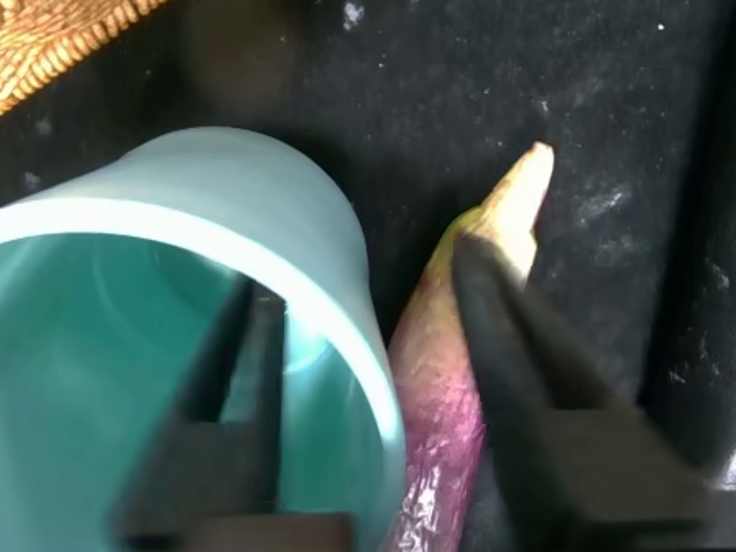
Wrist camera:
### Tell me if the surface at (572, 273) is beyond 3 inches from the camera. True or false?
true

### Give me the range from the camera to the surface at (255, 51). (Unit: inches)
5.4 inches

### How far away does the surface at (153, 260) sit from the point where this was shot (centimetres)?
15.1 centimetres

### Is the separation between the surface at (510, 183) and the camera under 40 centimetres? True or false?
true

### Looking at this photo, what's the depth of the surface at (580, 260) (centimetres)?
16.7 centimetres

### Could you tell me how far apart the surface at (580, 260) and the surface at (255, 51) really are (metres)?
0.113 metres

